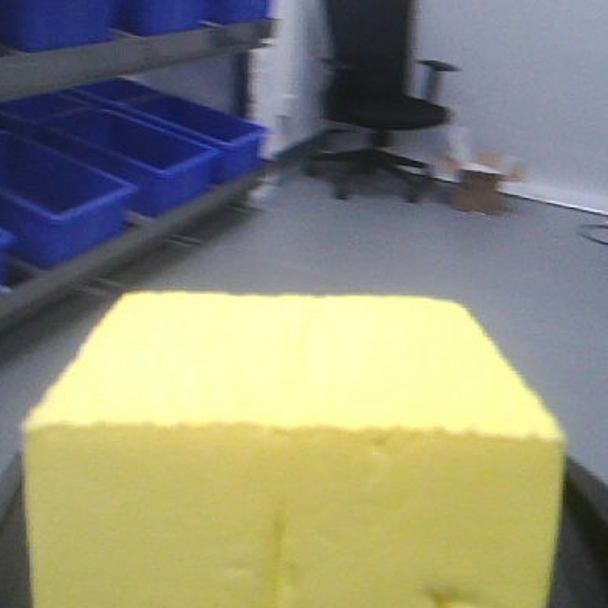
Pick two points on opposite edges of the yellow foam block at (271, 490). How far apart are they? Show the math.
True size: about 5.5 cm
Edge pixels: (25, 490), (560, 490)
Size in pixels = 560 - 25 = 535 px
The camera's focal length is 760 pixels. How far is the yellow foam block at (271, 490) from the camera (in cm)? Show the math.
Distance = focal length * true size / size in pixels = 760 * 5.5 / 535 = 7.8 cm
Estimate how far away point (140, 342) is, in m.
0.092
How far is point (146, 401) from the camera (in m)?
0.080
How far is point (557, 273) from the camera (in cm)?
289.9
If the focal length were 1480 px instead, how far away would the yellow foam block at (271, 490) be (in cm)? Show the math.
Distance = focal length * true size / size in pixels = 1480 * 5.5 / 535 = 15.2 cm
